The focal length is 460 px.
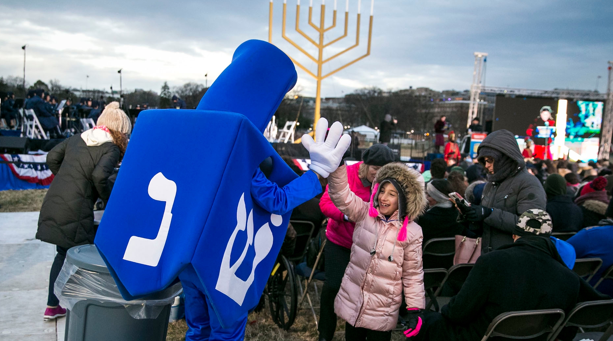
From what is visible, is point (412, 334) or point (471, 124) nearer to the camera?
point (412, 334)

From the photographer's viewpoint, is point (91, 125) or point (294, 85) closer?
point (294, 85)

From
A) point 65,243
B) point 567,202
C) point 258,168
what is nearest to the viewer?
point 258,168

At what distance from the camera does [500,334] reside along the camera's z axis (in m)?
2.06

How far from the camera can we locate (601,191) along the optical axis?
447cm

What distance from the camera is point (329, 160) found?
1.97 m

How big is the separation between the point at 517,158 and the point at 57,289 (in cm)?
266

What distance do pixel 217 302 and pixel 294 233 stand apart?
1.63 meters

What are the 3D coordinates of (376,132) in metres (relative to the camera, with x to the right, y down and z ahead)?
(2.81, -1.52, 18.25)

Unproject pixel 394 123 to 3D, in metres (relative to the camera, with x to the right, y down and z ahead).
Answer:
(2.73, -1.46, 14.03)

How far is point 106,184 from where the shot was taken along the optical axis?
9.72ft

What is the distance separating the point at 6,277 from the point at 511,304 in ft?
13.5

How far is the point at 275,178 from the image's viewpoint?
2026 millimetres

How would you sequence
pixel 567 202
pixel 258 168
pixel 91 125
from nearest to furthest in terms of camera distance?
pixel 258 168 → pixel 567 202 → pixel 91 125

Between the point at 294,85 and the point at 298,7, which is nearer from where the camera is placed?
the point at 294,85

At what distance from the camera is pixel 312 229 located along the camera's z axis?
3728 millimetres

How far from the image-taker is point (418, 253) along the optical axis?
2.42 m

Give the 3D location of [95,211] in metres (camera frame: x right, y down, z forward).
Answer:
(-1.64, 0.31, 3.54)

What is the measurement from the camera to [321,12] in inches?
459

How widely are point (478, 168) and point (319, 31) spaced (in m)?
7.24

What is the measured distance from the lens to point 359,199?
2.49 meters

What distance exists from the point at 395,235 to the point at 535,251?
67 centimetres

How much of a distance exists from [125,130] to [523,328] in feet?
8.95
